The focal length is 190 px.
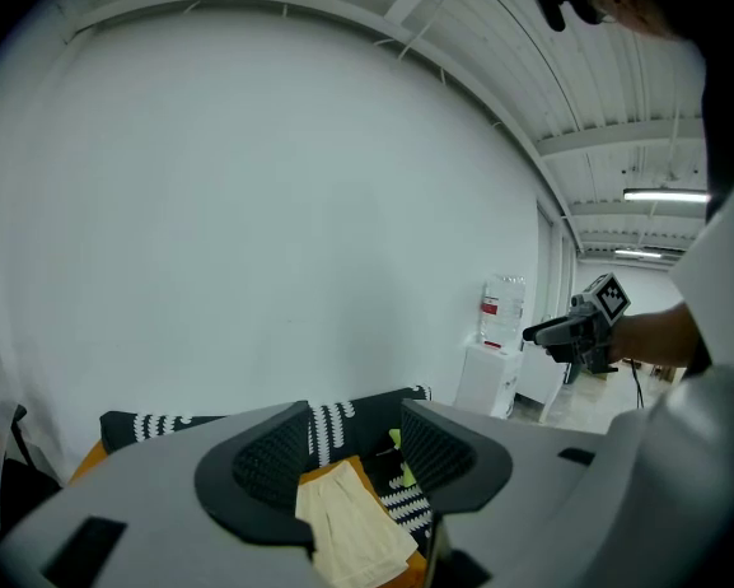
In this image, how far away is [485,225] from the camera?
48.34 inches

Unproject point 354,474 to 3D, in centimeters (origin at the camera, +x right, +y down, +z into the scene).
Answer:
(-3.6, 65.7, 53.6)

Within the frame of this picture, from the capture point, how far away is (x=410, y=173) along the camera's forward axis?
893mm

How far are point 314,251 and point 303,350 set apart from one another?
1.262 feet

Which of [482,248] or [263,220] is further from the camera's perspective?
[482,248]

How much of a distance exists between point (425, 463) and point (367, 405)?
856 millimetres

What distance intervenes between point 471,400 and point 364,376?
854 millimetres

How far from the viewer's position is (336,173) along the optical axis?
718 mm

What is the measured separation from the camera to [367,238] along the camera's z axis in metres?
0.800

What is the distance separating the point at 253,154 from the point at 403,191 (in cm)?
67.1

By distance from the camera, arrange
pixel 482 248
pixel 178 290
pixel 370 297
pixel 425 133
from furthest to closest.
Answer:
pixel 482 248 → pixel 425 133 → pixel 370 297 → pixel 178 290

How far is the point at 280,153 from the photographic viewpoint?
60.8cm

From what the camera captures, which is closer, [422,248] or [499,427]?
[499,427]

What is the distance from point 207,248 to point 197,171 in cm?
29.7

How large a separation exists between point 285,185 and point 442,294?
91.7 centimetres

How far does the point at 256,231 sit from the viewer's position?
0.596 meters

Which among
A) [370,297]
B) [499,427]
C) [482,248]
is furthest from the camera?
[482,248]

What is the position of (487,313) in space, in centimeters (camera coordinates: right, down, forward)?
(79.8, 12.2, 116.1)

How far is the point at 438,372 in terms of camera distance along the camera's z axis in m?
1.081

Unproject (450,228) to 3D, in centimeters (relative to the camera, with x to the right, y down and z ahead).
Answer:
(48.4, -37.9, 104.6)

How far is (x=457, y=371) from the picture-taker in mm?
1177

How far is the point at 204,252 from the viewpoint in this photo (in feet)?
1.691

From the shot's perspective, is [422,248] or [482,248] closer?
[422,248]
